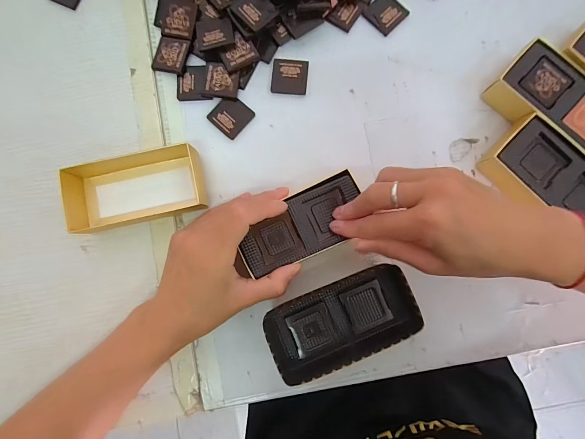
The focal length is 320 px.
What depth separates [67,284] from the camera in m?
0.295

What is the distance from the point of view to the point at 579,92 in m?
0.273

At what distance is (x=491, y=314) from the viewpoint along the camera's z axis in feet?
0.931

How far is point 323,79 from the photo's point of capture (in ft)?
1.008

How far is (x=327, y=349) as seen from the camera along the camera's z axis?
0.853 ft

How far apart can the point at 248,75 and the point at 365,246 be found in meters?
0.199

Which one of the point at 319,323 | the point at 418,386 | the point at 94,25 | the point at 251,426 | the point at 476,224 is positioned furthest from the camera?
the point at 251,426

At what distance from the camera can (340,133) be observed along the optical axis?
11.95 inches

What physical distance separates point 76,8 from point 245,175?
0.243 m

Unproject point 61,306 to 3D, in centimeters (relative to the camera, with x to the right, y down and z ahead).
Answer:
(-21.3, 8.1, 29.3)

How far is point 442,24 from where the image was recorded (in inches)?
12.39

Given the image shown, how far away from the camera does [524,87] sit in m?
0.275

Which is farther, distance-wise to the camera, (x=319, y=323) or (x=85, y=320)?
(x=85, y=320)

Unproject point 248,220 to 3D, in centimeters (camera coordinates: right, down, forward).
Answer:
(-3.1, 0.1, 22.3)

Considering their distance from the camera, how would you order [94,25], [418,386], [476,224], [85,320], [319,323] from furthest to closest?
[418,386] > [94,25] > [85,320] > [319,323] > [476,224]

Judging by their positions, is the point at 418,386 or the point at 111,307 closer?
the point at 111,307

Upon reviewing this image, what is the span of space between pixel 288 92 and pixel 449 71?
16.0 centimetres

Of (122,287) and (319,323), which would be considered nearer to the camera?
(319,323)

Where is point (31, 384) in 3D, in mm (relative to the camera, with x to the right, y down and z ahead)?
(-234, 147, 284)

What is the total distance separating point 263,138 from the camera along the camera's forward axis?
305mm

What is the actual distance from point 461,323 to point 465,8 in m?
0.305

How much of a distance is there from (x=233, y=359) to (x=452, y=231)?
20.9 centimetres

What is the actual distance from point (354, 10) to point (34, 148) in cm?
34.3
